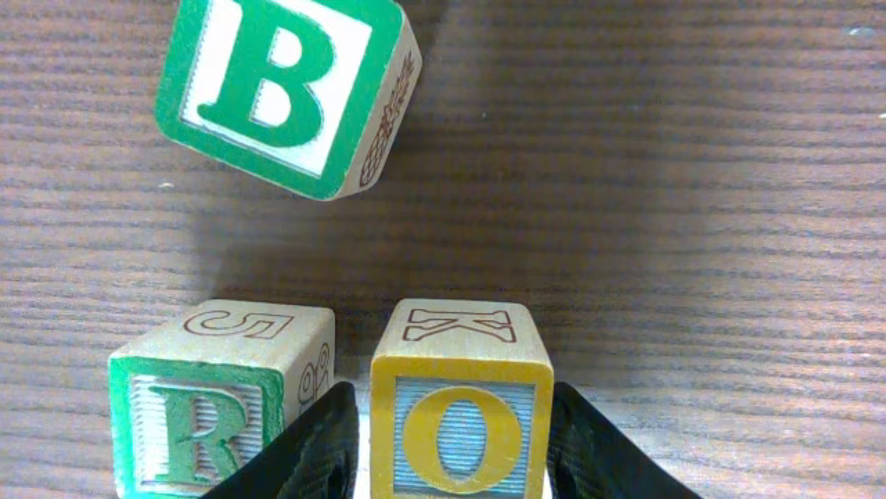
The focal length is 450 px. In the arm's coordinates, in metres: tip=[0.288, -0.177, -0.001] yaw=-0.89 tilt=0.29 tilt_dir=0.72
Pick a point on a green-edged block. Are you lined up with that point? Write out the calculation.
Green-edged block: pixel (291, 71)
Where the gripper would land: (441, 409)
Offset right in the image ≈ -0.021 m
Offset up in the image ≈ 0.063 m
Image right, in the arm's axes = (cos(yaw), sin(yaw)) = (cos(-0.89), sin(-0.89)) = (0.629, -0.777)
Image up, in the arm's axes = (-sin(yaw), cos(yaw)) = (0.777, 0.629)
Move = offset right * image right + offset up * image up = -0.021 * (0.629, -0.777) + 0.063 * (0.777, 0.629) = (0.036, 0.056) m
Goal = tip + move = (0.288, -0.177) + (0.036, 0.056) = (0.324, -0.121) m
Length of the move = sqrt(0.036^2 + 0.056^2) = 0.067 m
Lined up (within 0.02 m)? 0.067 >= 0.02, so no
